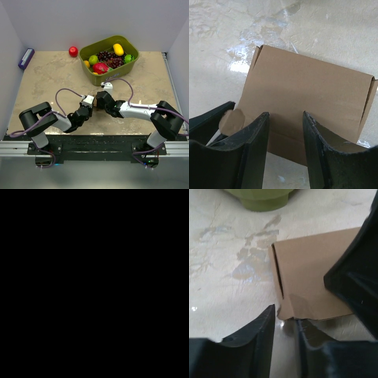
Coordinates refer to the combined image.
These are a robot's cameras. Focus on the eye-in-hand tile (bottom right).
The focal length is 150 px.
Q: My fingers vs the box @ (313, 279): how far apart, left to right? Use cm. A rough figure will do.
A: It comes to 3 centimetres right.
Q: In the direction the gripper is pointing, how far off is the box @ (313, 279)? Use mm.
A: Looks like 20 millimetres.
